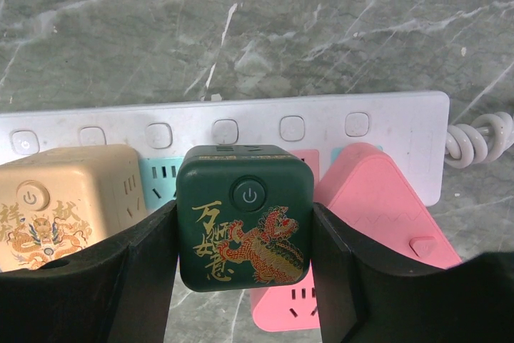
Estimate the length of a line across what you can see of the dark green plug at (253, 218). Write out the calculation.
Real size ≈ 5.4 cm
Endpoints: (178, 218), (311, 218)
Size in pixels = 311 − 178 = 133 px
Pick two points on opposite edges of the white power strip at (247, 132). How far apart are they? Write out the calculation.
Real size ≈ 27.8 cm
Endpoints: (9, 113), (444, 149)
Size in pixels = √((444 − 9)² + (149 − 113)²) = 436 px
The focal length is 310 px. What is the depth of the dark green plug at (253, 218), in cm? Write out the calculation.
Distance = focal length × real size ÷ size in pixels = 310 × 5.4 ÷ 133 = 12.6 cm
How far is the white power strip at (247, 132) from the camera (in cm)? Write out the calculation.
Distance = focal length × real size ÷ size in pixels = 310 × 27.8 ÷ 436 = 19.8 cm
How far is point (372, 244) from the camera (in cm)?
9.1
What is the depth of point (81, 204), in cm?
14.2
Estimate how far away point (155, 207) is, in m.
0.206
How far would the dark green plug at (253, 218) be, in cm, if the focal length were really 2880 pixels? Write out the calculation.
Distance = focal length × real size ÷ size in pixels = 2880 × 5.4 ÷ 133 = 116.9 cm
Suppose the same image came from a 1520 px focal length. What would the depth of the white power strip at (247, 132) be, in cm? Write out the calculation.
Distance = focal length × real size ÷ size in pixels = 1520 × 27.8 ÷ 436 = 96.9 cm
